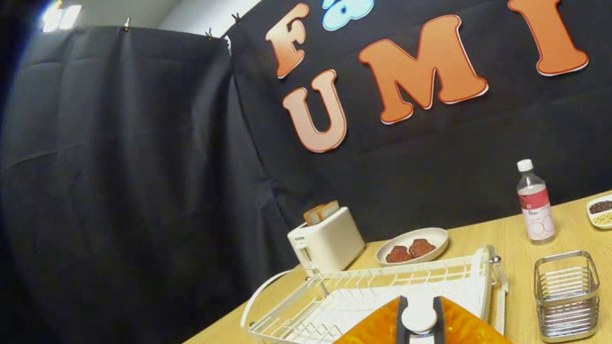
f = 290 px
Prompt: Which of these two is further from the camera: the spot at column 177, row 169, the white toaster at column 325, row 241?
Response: spot at column 177, row 169

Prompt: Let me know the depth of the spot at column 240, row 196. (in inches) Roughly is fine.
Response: 47

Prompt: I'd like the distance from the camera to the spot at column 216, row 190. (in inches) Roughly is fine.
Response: 45

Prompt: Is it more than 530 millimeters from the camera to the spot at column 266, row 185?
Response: Yes

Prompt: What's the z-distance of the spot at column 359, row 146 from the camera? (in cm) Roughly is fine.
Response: 93

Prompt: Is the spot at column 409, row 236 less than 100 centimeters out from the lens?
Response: Yes

